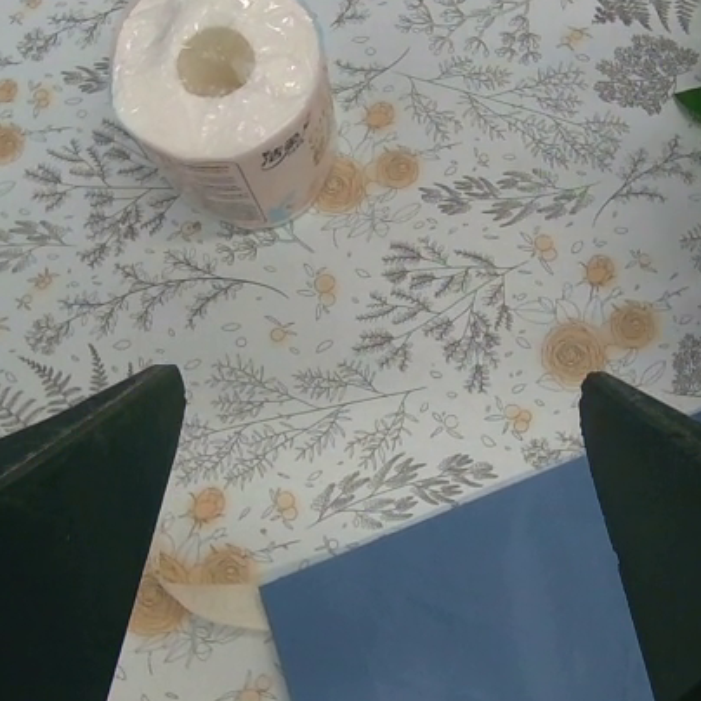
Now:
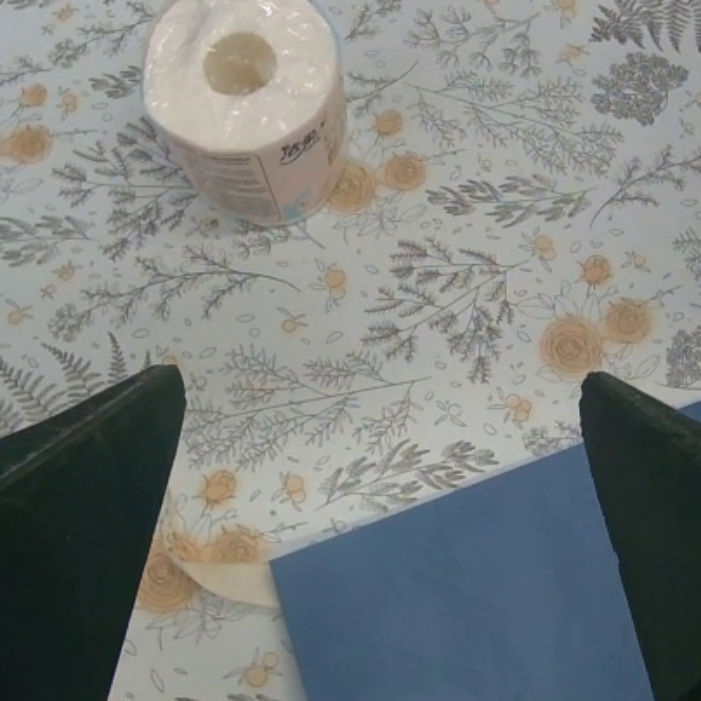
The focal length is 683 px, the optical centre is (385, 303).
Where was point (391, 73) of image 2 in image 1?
[381, 61]
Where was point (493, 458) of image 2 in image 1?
[492, 472]
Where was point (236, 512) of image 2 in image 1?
[225, 531]
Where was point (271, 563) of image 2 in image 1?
[260, 586]
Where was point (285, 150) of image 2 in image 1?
[266, 155]
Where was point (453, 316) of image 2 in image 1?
[449, 322]
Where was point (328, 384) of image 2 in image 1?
[319, 396]
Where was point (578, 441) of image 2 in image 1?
[580, 452]
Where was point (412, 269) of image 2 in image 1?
[405, 273]
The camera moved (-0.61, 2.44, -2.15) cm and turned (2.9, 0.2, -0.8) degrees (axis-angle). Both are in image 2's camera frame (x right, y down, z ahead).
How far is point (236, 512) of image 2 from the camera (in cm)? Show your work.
Match in image 1: (225, 531)
Lens distortion: small
With the camera's turn undone = (225, 531) rotated by (-2.9, -0.2, 0.8) degrees = (216, 568)
Parallax in y = 568 − 512 = 56 px
Pixels from centre = 568 − 303 = 265 px
Depth = (focal length × move down − pixels from centre × move ahead) / parallax = (683 × 2.44 − 265 × (-2.15)) / 56 = (1666.52 − (-569.75)) / 56 = 2236.27 / 56 = 39.9 cm
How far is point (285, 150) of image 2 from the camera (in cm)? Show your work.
Match in image 1: (266, 155)
Lens distortion: small
With the camera's turn undone = (266, 155) rotated by (-2.9, -0.2, 0.8) degrees = (267, 189)
Parallax in y = 189 − 150 = 39 px
Pixels from centre = 189 − 303 = -114 px
Depth = (focal length × move down − pixels from centre × move ahead) / parallax = (683 × 2.44 − (-114) × (-2.15)) / 39 = (1666.52 − 245.1) / 39 = 1421.42 / 39 = 36.4 cm
